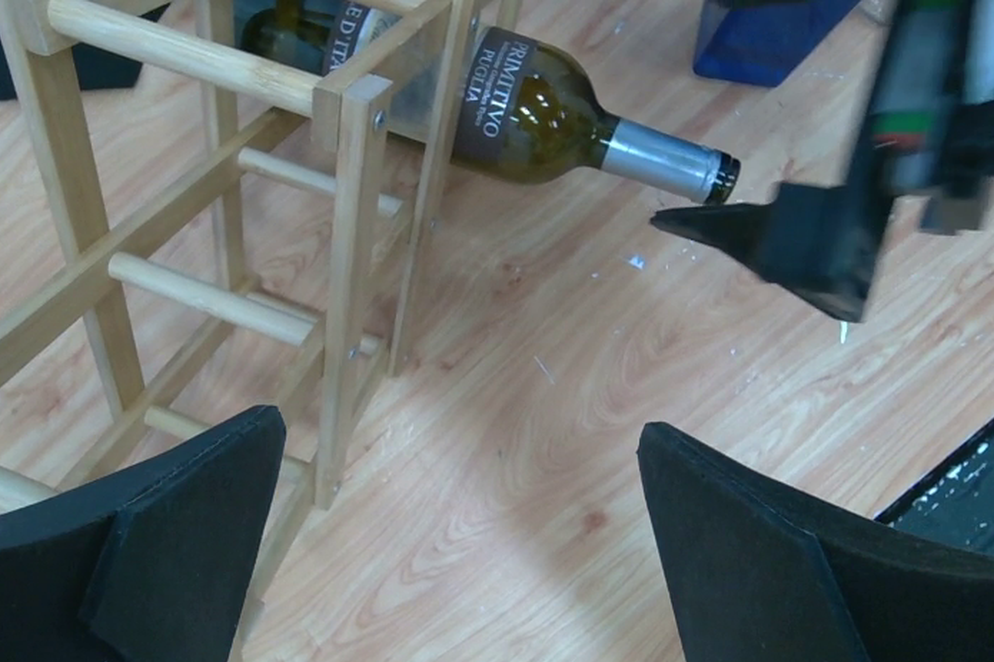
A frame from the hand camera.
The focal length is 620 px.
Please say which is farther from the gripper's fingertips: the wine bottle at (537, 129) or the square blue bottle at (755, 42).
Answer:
square blue bottle
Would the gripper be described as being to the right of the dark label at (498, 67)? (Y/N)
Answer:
N
